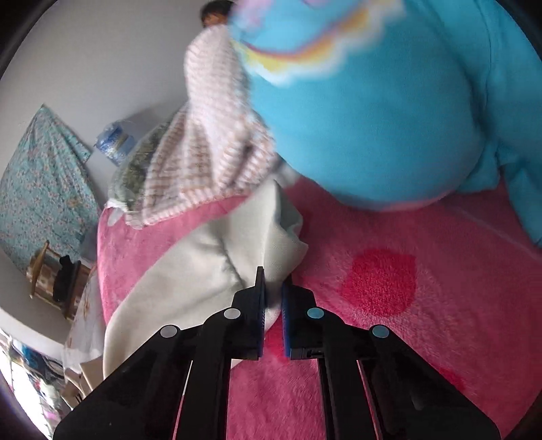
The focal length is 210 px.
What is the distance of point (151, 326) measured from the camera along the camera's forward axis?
0.160 metres

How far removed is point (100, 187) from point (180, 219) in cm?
169.3

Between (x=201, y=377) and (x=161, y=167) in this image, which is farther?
(x=161, y=167)

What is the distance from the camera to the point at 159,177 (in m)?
0.286

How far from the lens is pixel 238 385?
124 millimetres

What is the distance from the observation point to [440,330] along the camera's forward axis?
0.088 m

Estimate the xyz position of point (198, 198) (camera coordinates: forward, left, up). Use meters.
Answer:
(0.230, 0.091, 0.028)

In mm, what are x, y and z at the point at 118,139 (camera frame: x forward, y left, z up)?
(1066, 1117, 583)

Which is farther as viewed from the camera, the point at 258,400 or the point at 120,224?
the point at 120,224

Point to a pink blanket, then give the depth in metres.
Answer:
(440, 316), 0.093 metres

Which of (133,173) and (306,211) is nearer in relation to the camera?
(306,211)

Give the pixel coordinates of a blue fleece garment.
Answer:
[389,112]

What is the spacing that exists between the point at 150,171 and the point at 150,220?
104mm

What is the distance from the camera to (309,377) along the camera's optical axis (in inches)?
4.36

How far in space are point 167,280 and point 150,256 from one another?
0.072m

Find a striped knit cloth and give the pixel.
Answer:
(210,145)

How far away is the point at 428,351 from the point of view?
8.5cm

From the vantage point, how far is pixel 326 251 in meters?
0.156

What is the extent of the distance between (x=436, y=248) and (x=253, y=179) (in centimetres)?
18.0

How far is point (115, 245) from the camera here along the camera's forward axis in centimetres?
28.7
